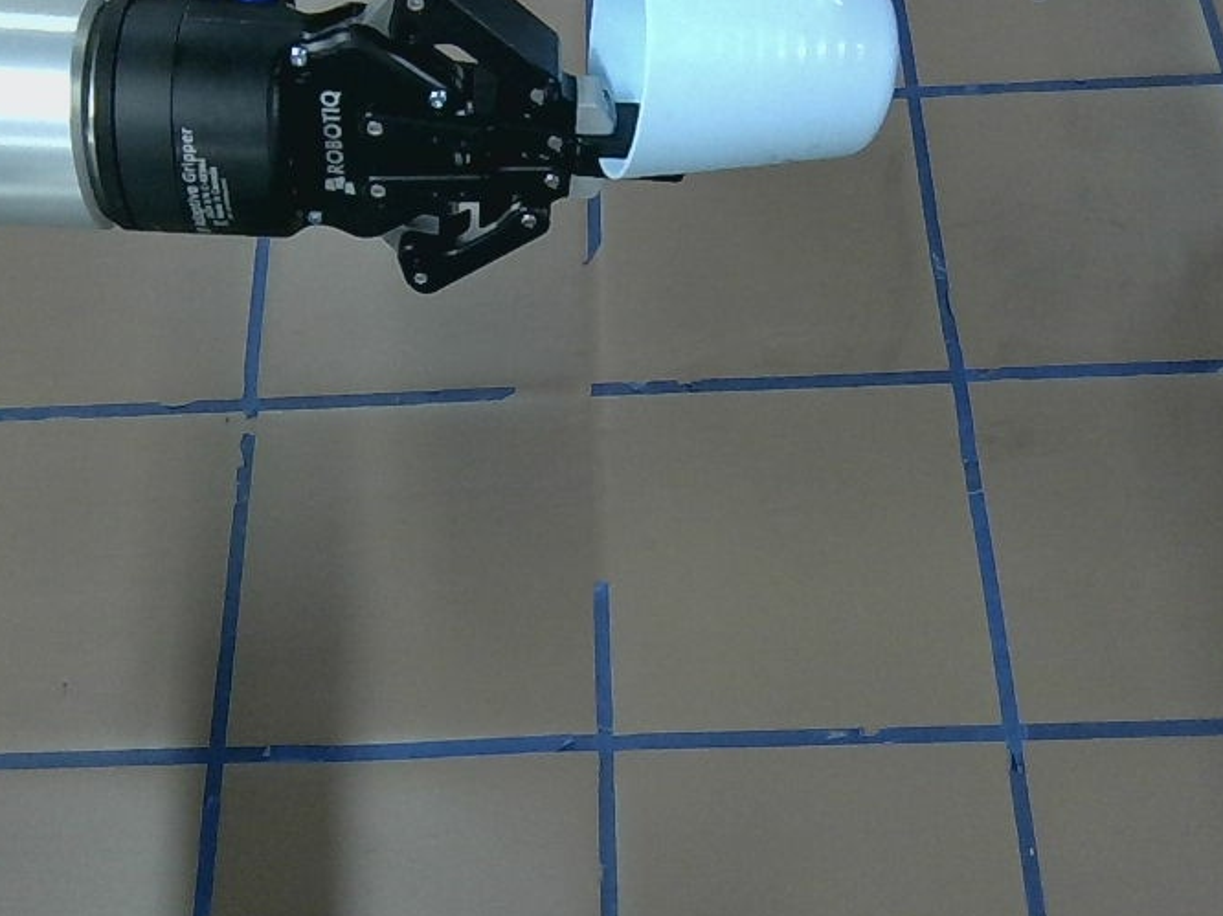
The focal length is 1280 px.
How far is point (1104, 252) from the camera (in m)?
0.90
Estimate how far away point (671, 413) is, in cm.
87.2
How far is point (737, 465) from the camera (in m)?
0.86
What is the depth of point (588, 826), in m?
0.77
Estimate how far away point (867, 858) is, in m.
0.75
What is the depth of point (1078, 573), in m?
0.81
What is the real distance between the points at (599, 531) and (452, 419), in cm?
13.0
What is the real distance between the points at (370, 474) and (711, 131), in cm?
53.5
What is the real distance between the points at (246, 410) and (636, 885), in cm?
41.2
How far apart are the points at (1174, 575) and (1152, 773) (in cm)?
12.5
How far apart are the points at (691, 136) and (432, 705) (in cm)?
50.6
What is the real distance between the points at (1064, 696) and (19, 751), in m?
0.65
